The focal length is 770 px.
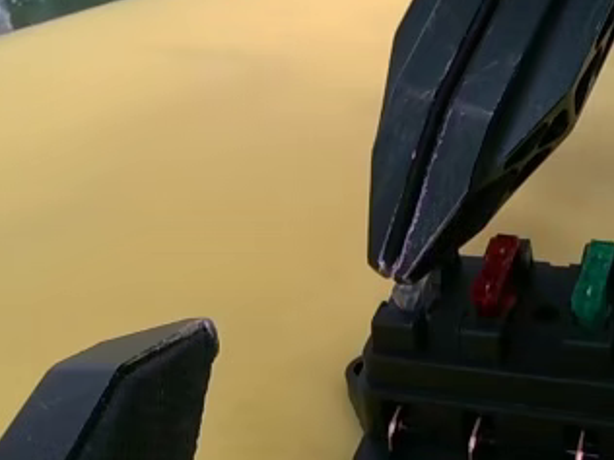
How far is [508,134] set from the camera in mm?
129

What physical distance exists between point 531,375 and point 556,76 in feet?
0.167

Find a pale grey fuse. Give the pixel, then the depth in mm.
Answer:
(409, 295), 141 mm

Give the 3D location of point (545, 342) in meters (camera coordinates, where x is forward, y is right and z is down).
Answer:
(0.131, 0.042, 0.020)

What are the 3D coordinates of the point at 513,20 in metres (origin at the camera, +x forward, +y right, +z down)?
(0.131, 0.035, -0.036)

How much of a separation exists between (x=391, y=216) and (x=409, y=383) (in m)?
0.031

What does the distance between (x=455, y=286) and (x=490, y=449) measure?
3.2 centimetres

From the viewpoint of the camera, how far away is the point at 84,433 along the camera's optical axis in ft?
0.229

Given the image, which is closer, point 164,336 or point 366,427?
point 164,336

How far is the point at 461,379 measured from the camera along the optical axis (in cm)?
13.4

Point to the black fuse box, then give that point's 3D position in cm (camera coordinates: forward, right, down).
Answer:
(548, 404), at (12.9, 4.2, 3.0)

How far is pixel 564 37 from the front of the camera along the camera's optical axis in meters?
0.129

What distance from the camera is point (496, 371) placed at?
130mm

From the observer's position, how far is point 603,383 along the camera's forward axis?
0.124 metres

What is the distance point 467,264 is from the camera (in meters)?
0.150

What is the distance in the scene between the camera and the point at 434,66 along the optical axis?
13.3cm

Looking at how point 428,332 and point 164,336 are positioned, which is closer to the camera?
point 164,336

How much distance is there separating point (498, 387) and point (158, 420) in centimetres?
7.0
